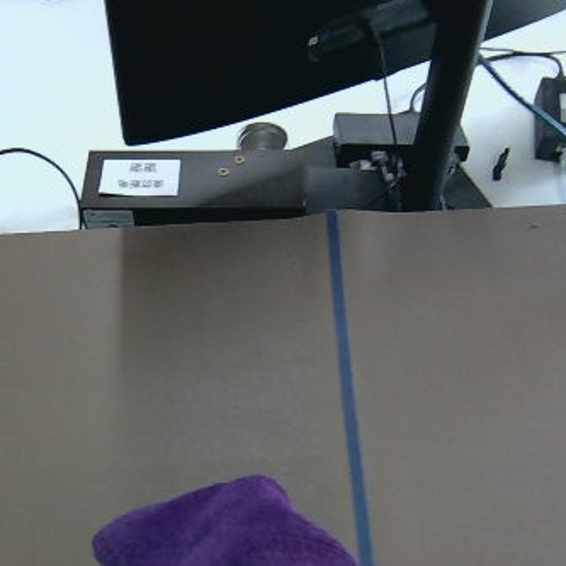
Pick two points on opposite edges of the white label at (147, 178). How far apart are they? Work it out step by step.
True size ≈ 8.3 cm
Edge pixels: (101, 178), (179, 178)
Size in the image = 179 - 101 = 78 px
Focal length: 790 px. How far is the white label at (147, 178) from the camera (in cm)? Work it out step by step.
Depth = focal length · true size / size in the image = 790 · 8.3 / 78 = 84.1 cm
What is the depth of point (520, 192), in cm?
86.1
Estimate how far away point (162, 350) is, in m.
0.669
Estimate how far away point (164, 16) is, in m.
0.612
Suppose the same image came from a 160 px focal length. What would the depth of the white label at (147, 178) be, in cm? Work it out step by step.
Depth = focal length · true size / size in the image = 160 · 8.3 / 78 = 17.0 cm
